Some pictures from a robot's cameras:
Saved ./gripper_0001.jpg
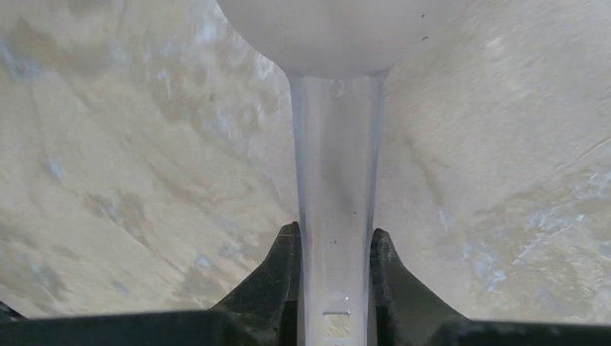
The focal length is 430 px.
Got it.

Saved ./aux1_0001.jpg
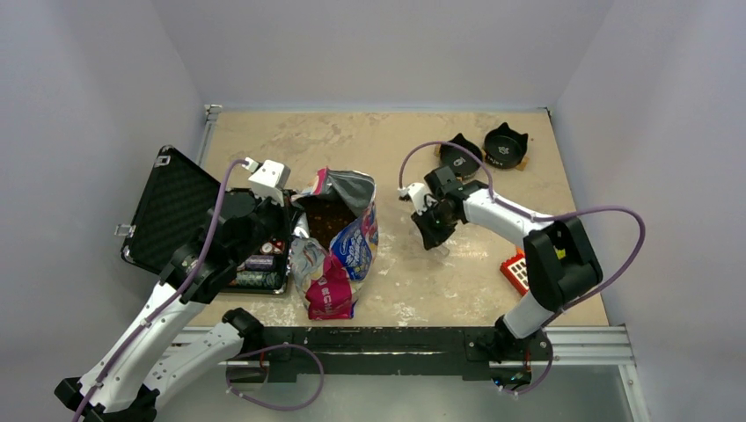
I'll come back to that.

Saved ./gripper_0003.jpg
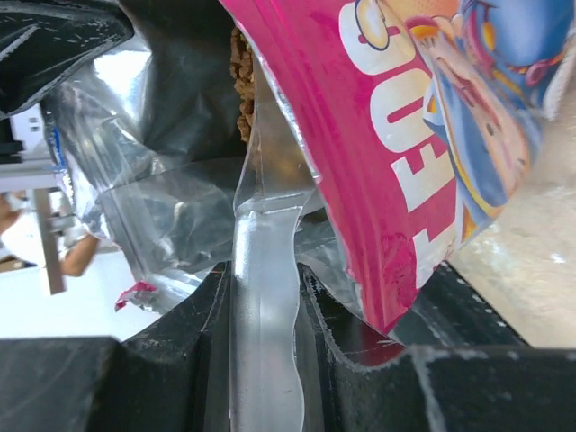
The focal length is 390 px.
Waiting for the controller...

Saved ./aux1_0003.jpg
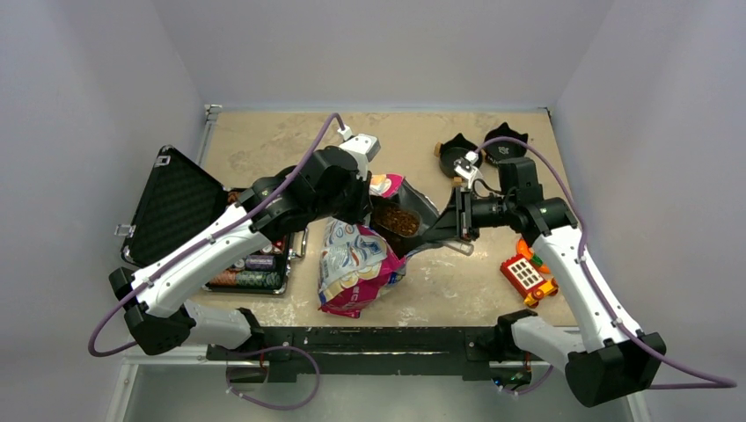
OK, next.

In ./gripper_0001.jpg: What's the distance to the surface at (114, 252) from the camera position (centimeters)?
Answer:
21.4
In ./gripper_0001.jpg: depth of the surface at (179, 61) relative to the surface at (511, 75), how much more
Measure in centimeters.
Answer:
2.1
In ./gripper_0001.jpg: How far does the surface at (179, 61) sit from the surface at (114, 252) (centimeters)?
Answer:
10.7
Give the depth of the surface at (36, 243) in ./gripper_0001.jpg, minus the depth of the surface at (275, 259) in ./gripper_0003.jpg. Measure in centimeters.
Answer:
9.3
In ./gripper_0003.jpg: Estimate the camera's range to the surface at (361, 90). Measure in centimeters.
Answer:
13.7
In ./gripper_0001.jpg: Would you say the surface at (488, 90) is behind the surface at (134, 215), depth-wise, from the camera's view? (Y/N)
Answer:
N
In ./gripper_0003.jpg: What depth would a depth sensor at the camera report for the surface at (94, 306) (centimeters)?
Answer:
261.6
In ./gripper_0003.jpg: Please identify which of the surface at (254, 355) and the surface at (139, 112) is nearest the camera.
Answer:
surface at (254, 355)
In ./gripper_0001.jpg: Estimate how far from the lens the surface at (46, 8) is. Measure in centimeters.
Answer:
15.8
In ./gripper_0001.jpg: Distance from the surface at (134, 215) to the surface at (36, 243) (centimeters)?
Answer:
6.2
